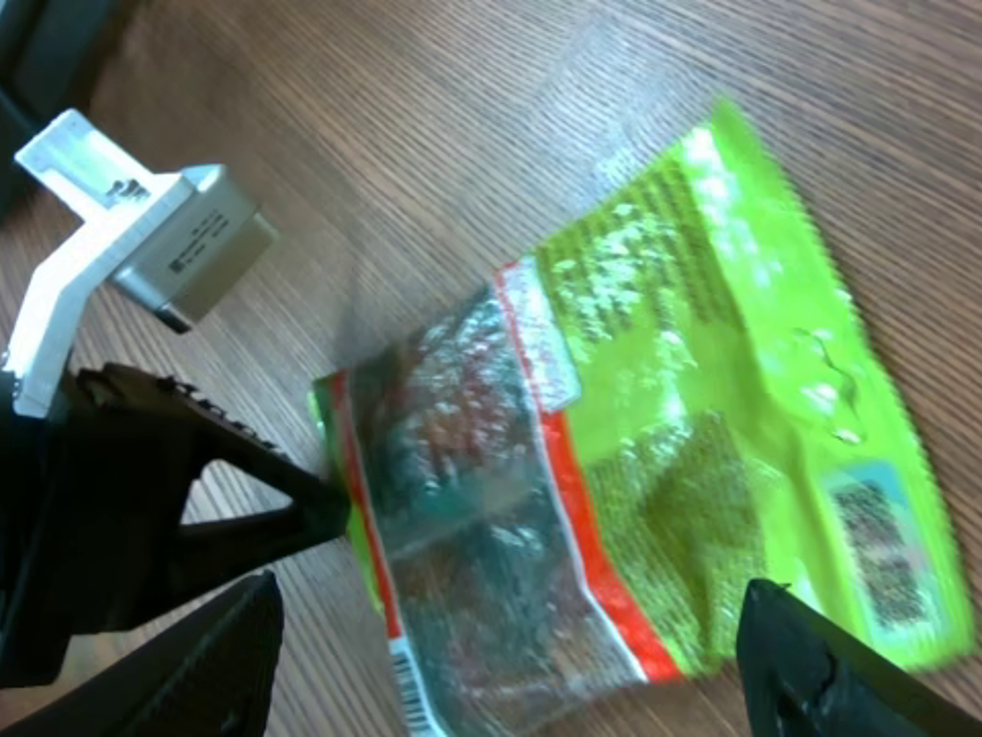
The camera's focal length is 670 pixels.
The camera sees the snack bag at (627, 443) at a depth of 18.4 centimetres.
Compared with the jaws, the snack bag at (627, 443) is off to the right.
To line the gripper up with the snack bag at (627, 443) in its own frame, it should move 3.2 centimetres to the right and 2.5 centimetres down.
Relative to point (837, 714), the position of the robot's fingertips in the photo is higher.
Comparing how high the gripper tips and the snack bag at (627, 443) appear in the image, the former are lower.
